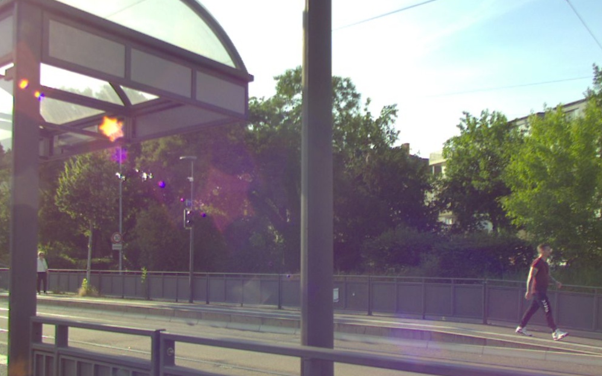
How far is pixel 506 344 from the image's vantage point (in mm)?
10321

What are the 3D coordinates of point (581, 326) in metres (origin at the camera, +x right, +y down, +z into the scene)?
(5.48, 2.68, 12.24)

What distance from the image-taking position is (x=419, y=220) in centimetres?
3193

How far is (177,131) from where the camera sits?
4.84m

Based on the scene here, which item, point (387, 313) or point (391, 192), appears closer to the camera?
point (387, 313)

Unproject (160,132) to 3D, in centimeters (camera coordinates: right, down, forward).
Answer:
(-119, -45, 502)

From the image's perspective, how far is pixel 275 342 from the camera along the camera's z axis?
11.9 meters

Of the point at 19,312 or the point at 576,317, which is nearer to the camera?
the point at 576,317

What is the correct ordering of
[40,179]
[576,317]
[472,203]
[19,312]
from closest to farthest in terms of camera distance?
[40,179] → [576,317] → [19,312] → [472,203]

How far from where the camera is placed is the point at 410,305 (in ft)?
47.2

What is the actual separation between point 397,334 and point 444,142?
2641cm

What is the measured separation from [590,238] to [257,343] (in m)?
15.3

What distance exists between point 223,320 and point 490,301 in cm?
603

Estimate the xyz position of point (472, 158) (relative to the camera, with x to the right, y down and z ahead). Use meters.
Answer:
(8.85, -1.46, 32.60)

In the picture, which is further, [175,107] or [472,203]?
[472,203]

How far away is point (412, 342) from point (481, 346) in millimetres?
1237

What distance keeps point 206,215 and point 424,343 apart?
25.2 m

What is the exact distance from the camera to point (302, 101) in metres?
2.00

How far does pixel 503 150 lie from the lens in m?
31.8

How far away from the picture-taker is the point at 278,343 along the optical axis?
37.7ft

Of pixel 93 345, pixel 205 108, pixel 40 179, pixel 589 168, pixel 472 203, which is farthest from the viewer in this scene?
pixel 472 203

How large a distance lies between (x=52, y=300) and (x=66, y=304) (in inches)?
71.0

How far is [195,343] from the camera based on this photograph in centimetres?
1143
